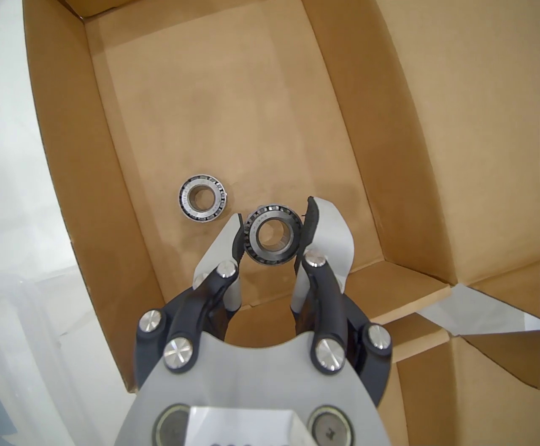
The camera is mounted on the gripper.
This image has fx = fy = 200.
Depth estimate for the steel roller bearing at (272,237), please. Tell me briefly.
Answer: The depth of the steel roller bearing at (272,237) is 17.3cm.
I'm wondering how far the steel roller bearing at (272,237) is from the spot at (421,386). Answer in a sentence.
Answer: Measured in 3D, the distance from the spot at (421,386) to the steel roller bearing at (272,237) is 16.6cm.
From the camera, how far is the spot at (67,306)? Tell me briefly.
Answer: The spot at (67,306) sits 17.4cm from the camera.
